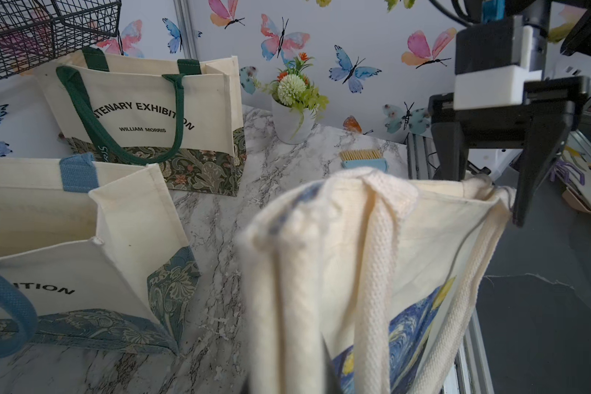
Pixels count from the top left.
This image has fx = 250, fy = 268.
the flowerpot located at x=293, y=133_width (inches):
4.0
